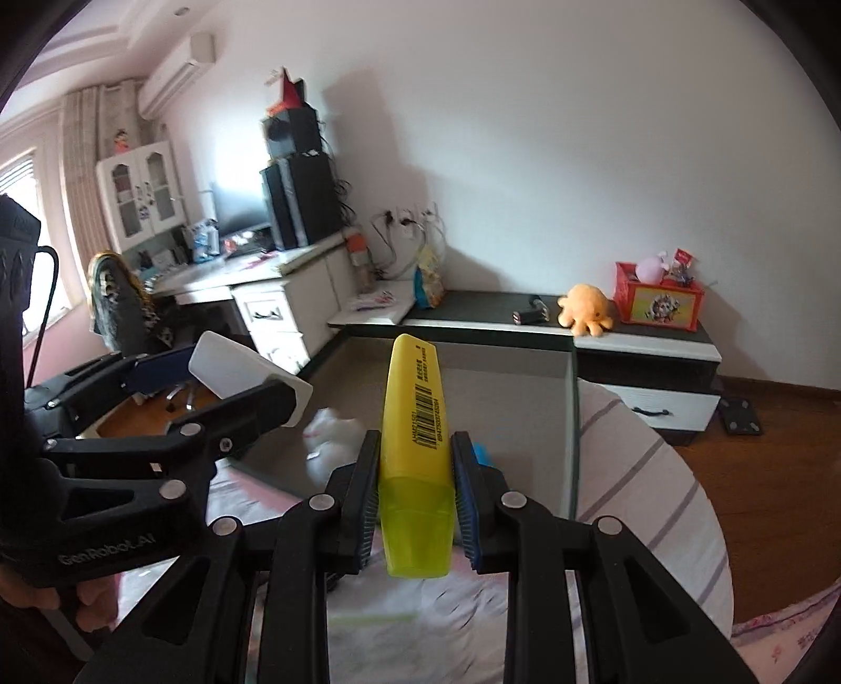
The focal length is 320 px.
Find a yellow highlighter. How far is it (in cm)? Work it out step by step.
Pixel: (416, 466)
Edge pixels: (380, 456), (450, 456)
Size in the image = 450 - 380 = 70 px
True size ≈ 2.3 cm
Depth = focal length * true size / size in the image = 320 * 2.3 / 70 = 10.5 cm
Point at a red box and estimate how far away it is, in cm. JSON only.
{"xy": [667, 305], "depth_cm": 87.7}
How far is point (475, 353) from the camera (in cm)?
36.5
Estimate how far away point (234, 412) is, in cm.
9.7
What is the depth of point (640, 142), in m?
0.761
